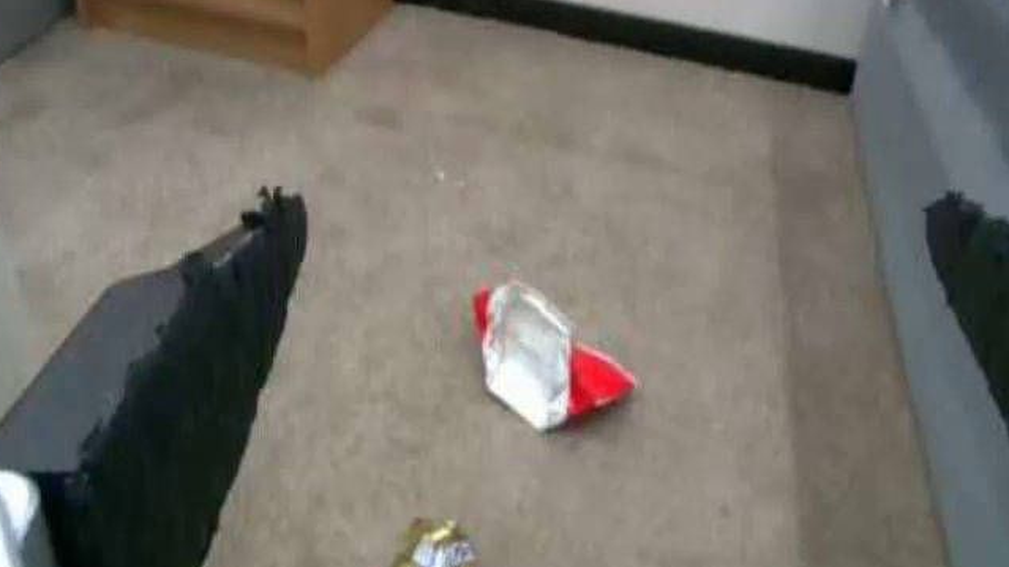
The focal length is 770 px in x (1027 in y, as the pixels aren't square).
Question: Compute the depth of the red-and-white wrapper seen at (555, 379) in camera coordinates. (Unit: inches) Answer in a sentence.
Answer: The camera is separated from the red-and-white wrapper seen at (555, 379) by 26.5 inches.

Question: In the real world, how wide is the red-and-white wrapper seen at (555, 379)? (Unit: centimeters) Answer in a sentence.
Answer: A grasp on the red-and-white wrapper seen at (555, 379) requires a jaw opening of about 8.6 centimeters.

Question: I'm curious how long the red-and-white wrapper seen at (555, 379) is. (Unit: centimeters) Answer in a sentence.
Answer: Taking its longest dimension, the red-and-white wrapper seen at (555, 379) measures about 13.9 centimeters.

